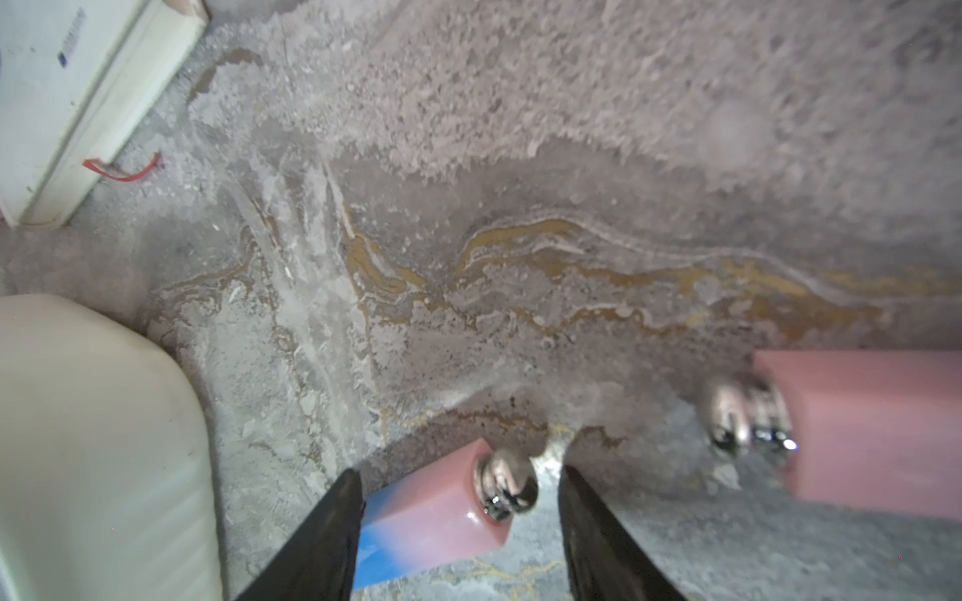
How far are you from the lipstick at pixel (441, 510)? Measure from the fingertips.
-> 0.3 inches
